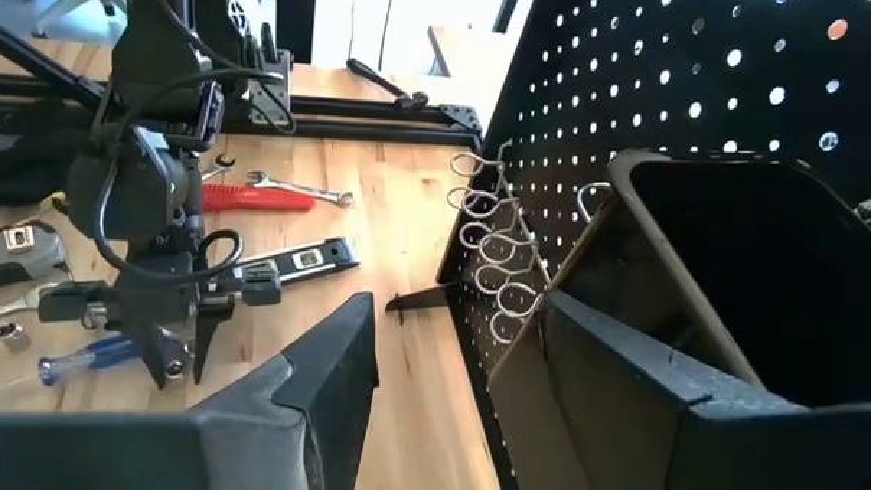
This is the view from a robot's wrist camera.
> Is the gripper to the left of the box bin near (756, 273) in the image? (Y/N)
Y
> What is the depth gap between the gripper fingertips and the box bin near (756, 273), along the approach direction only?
5.7 cm more.
